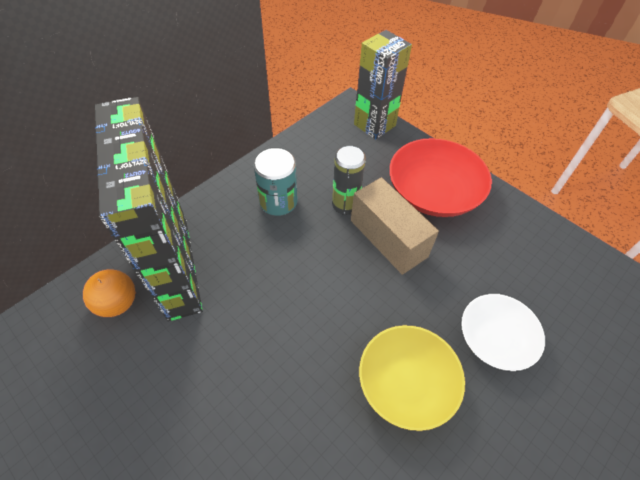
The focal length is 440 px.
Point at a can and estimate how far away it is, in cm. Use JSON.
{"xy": [347, 178], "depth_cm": 76.2}
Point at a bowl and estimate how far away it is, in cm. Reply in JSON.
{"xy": [412, 378], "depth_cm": 67.0}
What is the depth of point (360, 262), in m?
0.790
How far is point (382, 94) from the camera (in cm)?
87.1
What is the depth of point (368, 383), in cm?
64.7
